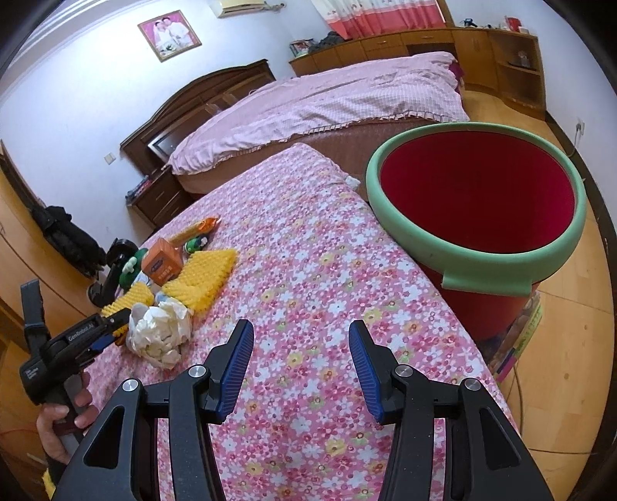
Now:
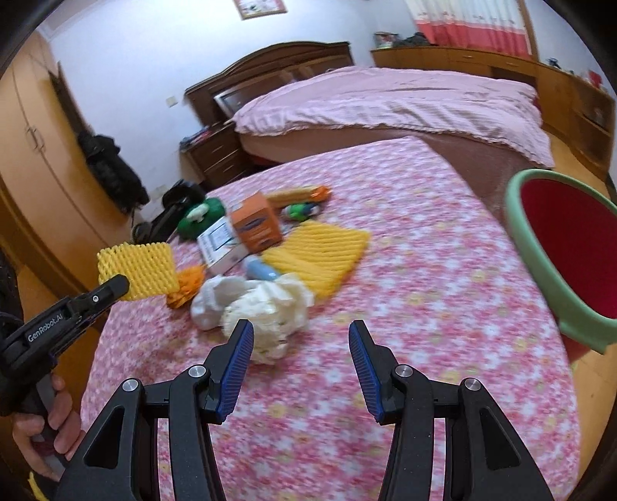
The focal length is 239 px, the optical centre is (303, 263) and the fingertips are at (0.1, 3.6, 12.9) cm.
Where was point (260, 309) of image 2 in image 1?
[145, 326]
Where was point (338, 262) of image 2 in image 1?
[210, 280]
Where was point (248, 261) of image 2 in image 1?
[156, 296]
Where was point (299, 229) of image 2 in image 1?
[190, 260]
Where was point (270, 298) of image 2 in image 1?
[152, 317]
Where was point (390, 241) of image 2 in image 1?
[254, 250]
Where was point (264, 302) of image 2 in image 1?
[149, 321]
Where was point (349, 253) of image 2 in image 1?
[217, 270]
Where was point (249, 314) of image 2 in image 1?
[138, 331]
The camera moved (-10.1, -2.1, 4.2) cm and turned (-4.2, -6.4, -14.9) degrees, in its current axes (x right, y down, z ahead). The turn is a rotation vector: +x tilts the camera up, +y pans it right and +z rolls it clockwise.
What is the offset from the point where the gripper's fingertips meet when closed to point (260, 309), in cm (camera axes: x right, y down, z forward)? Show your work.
Match in image 1: (145, 326)
Lens distortion: too large to triangulate
Depth by eye: about 15.1 cm
Right of the camera = (x - centre x) * depth / focal length = (260 - 303) * 15.1 / 239 = -2.7 cm
Down from the camera = (y - centre y) * depth / focal length = (309 - 263) * 15.1 / 239 = 2.9 cm
Offset = (right, down, depth) - fingertips = (-2.7, 2.9, 15.1) - (0.1, 3.6, 12.9) = (-2.8, -0.7, 2.2) cm
Between the fingers? no
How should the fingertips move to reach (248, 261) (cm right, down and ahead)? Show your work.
Match in image 1: (156, 296)
Lens distortion: too large to triangulate
Depth by eye: about 23.7 cm
Right of the camera = (x - centre x) * depth / focal length = (248 - 303) * 23.7 / 239 = -5.5 cm
Down from the camera = (y - centre y) * depth / focal length = (261 - 263) * 23.7 / 239 = -0.2 cm
Offset = (right, down, depth) - fingertips = (-5.5, -0.2, 23.7) - (0.1, 3.6, 12.9) = (-5.6, -3.8, 10.8) cm
Between the fingers? no
